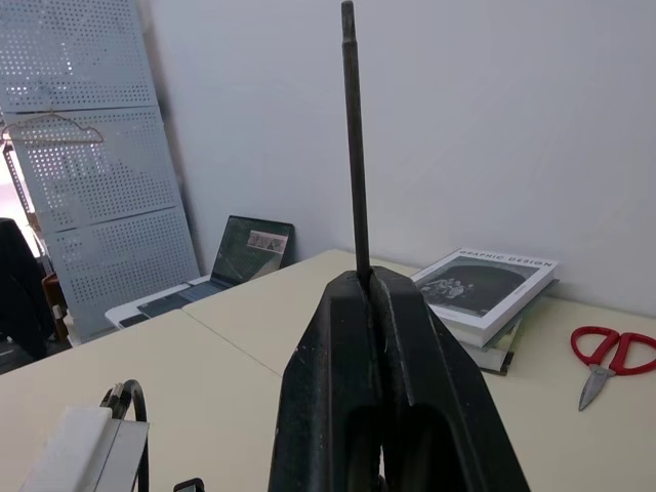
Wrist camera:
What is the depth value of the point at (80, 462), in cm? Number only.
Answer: 15.2
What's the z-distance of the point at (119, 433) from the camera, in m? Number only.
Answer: 0.166
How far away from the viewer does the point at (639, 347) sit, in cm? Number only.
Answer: 47.5
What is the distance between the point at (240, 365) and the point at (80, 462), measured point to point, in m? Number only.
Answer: 0.412
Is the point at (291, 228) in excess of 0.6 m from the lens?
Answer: yes
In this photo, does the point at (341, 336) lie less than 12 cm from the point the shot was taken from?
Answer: yes
